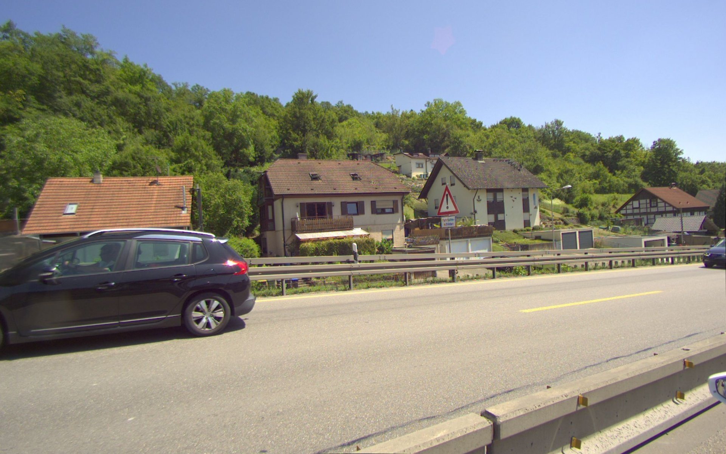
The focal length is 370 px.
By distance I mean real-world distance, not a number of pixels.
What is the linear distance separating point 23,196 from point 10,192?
923mm

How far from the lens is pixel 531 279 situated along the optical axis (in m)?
12.1

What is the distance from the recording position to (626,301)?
8229 mm

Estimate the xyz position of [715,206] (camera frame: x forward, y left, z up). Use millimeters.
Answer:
(56714, -53347, 3454)

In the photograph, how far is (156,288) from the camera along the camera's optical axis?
5048 mm

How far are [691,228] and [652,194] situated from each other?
1272 cm

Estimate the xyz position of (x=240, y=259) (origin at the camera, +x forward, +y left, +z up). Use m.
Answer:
(6.24, 2.10, -0.48)

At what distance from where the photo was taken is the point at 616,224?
195 ft

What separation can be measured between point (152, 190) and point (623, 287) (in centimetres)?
3259

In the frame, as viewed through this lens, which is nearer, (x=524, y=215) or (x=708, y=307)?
(x=708, y=307)

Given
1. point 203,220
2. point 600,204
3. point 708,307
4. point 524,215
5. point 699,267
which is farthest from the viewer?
point 600,204

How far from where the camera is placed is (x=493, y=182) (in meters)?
49.5

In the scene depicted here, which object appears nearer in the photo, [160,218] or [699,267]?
[699,267]

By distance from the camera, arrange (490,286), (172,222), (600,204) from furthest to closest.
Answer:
(600,204) > (172,222) > (490,286)

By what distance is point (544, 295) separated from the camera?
9.00 metres

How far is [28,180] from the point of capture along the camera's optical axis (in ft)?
117

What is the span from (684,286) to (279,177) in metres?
28.6

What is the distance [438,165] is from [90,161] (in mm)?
41193

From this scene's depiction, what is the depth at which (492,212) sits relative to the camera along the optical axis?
49971 mm

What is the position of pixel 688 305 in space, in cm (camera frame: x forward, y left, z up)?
(775, -671, -152)

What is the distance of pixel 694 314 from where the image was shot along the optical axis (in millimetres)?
6950

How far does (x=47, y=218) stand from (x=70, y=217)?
4.69 feet

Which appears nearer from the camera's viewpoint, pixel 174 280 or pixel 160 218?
pixel 174 280
